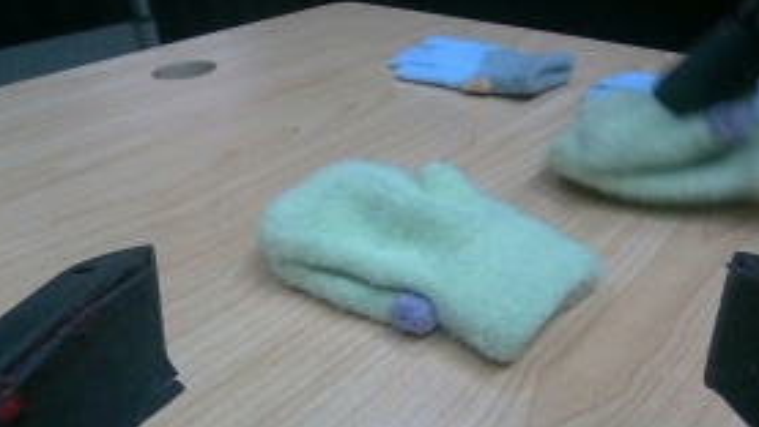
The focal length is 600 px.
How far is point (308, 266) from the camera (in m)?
0.213
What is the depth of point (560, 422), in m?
0.164
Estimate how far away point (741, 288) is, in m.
0.085
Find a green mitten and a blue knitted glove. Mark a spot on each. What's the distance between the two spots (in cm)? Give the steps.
Green mitten: at (382, 236), depth ≈ 21.3 cm
Blue knitted glove: at (480, 69), depth ≈ 39.3 cm
Difference across the image ≈ 13.3 cm
Depth difference = 39.3 - 21.3 = 18.0 cm
Straight-line distance = sqrt(difference across the image^2 + depth difference^2) = sqrt(13.3^2 + 18.0^2) = 22.4 cm
